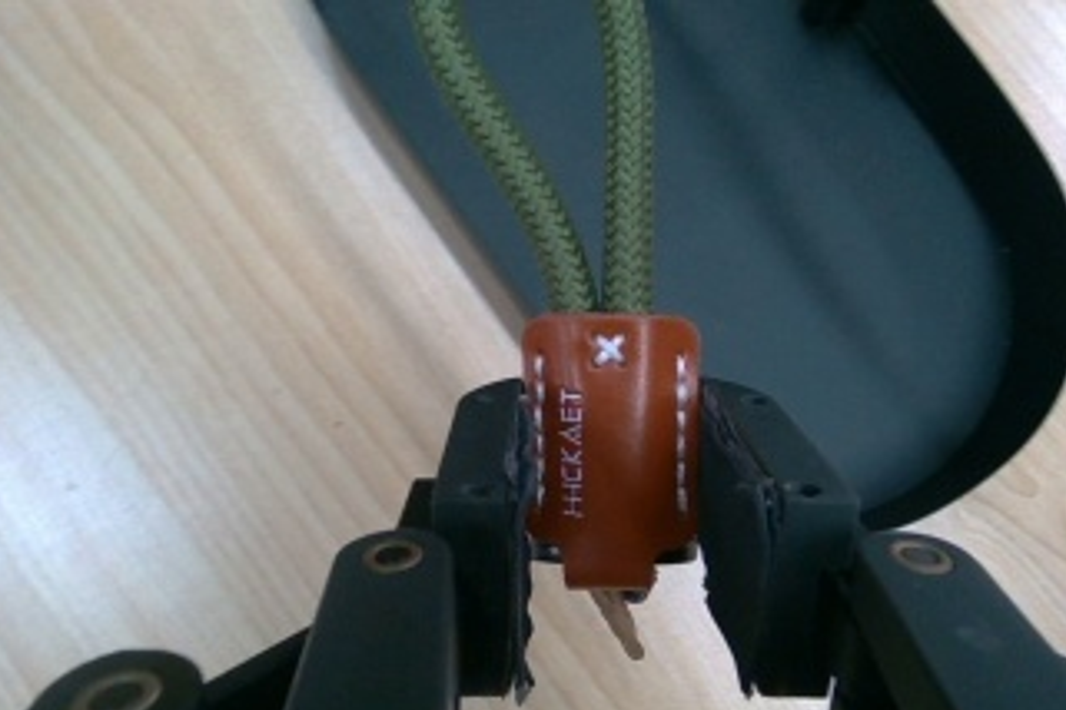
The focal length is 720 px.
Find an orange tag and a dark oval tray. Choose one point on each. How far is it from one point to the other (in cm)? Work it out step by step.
Orange tag: at (606, 363), depth ≈ 9.5 cm
Dark oval tray: at (865, 247), depth ≈ 24.0 cm
Difference across the image ≈ 10.8 cm
Depth difference = 24.0 − 9.5 = 14.5 cm
Total distance = √(difference across the image² + depth difference²) = √(10.8² + 14.5²) = 18.1 cm
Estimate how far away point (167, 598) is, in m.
0.226
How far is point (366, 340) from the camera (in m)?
0.233
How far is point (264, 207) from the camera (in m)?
0.235
